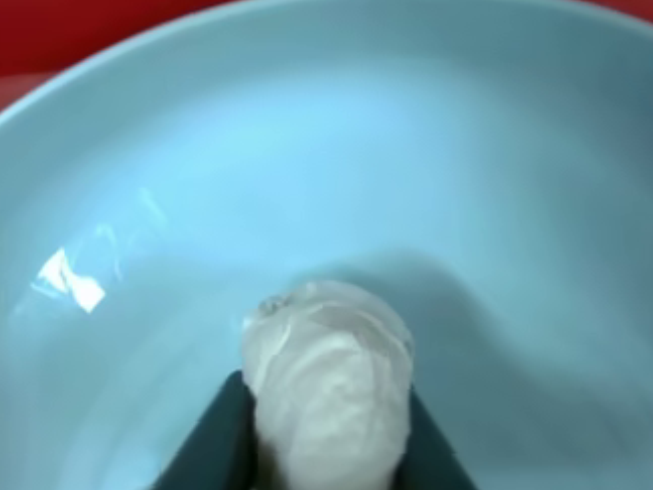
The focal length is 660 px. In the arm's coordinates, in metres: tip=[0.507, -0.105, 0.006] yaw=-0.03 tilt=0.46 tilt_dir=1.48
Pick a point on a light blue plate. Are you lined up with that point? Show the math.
Light blue plate: pixel (525, 154)
Spot straight below the gripper: (317, 404)
Offset right in the picture ≈ 0.032 m
Offset up in the picture ≈ 0.037 m
Picture right, in the arm's axes = (cos(yaw), sin(yaw)) = (cos(-0.03), sin(-0.03)) = (1.000, -0.030)
Picture up, in the arm's axes = (-sin(yaw), cos(yaw)) = (0.030, 1.000)
Move = offset right × picture right + offset up × picture up = 0.032 × (1.000, -0.030) + 0.037 × (0.030, 1.000) = (0.033, 0.036) m
Target = tip + move = (0.507, -0.105) + (0.033, 0.036) = (0.540, -0.069) m
Length of the move = √(0.033² + 0.036²) = 0.049 m
Lined up (within 0.02 m)? 0.049 ≥ 0.02, so no
